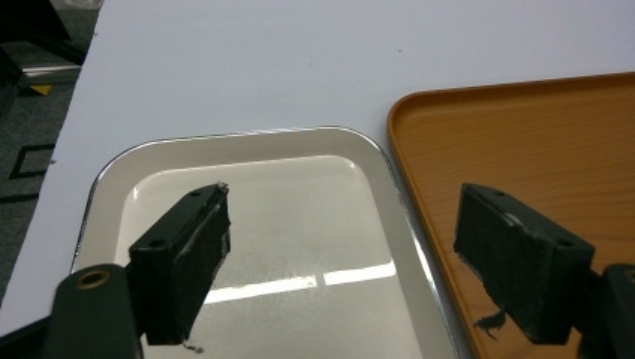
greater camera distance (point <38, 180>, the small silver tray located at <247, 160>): Point <38, 180>.
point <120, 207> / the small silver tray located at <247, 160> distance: 7 centimetres.
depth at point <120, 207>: 18 centimetres.
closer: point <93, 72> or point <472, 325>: Point <472, 325>.
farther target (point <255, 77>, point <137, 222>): Point <255, 77>.
